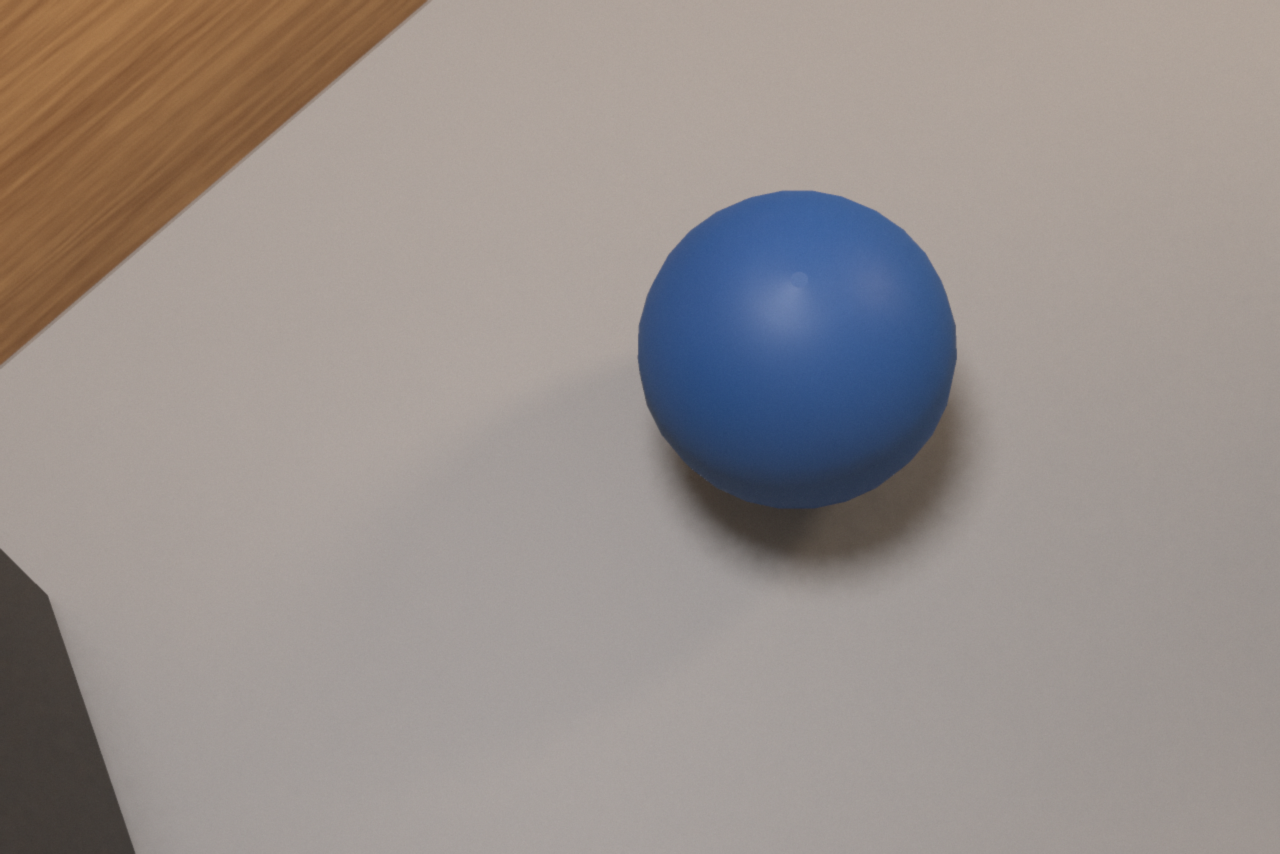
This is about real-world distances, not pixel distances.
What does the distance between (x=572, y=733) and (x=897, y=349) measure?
0.109 m

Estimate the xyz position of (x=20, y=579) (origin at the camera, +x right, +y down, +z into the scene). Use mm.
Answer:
(-130, 32, 446)

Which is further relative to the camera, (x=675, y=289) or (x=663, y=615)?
(x=663, y=615)

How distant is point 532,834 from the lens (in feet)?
1.460

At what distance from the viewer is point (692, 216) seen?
498 mm

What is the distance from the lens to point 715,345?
419 mm

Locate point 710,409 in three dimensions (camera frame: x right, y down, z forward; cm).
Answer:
(1.4, -0.3, 42.3)

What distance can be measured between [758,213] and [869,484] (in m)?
0.060

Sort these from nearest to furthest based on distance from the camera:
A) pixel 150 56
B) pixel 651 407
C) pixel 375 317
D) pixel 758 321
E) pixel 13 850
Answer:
pixel 13 850 < pixel 758 321 < pixel 651 407 < pixel 375 317 < pixel 150 56

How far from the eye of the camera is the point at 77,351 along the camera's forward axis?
0.492 m

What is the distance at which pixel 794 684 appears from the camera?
45.4 cm

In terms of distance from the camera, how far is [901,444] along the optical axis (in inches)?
16.90

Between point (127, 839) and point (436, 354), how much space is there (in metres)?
0.127

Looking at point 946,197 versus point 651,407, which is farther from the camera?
point 946,197

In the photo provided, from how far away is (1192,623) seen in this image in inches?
17.91

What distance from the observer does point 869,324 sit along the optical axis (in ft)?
1.365

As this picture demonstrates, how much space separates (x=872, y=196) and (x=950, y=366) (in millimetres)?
75

